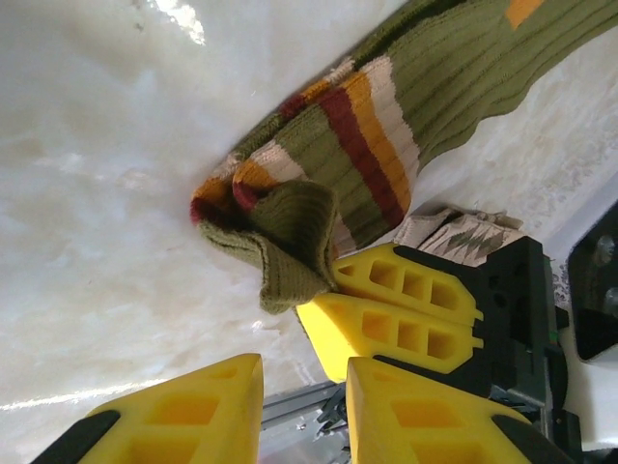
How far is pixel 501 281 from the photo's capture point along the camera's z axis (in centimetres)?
16.1

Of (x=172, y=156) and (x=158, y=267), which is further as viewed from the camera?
(x=158, y=267)

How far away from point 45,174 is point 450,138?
16.6cm

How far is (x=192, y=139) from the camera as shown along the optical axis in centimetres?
11.2

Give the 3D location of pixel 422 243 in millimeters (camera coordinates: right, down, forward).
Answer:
(79, 5, 251)

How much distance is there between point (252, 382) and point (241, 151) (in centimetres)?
7.3

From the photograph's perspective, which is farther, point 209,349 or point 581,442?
point 209,349

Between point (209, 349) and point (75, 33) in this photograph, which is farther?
point (209, 349)

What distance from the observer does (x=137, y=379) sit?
0.581 ft

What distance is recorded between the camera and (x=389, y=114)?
0.478 feet

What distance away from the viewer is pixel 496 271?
0.17 metres

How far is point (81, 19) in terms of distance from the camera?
0.08m

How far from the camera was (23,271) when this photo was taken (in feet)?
0.35

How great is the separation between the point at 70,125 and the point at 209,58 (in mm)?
38

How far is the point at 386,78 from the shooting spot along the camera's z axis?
131 mm

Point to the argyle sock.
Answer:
(463, 232)

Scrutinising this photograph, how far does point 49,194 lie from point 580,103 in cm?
35.5

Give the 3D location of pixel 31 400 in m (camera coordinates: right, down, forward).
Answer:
(-0.104, 0.063, 0.143)
